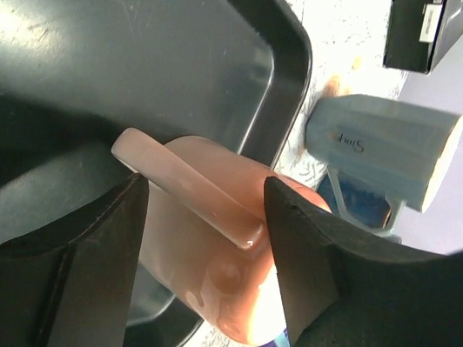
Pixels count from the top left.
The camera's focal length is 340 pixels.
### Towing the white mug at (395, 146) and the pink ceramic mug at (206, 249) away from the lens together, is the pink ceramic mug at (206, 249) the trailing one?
Yes

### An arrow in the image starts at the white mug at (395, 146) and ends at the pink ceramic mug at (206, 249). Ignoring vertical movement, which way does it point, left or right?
Left

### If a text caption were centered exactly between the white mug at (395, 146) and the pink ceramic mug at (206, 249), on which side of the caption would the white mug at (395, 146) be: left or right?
Right

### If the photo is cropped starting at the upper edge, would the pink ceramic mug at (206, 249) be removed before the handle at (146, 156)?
No

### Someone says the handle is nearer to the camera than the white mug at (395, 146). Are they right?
Yes

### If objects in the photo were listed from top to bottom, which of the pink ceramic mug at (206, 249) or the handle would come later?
The pink ceramic mug

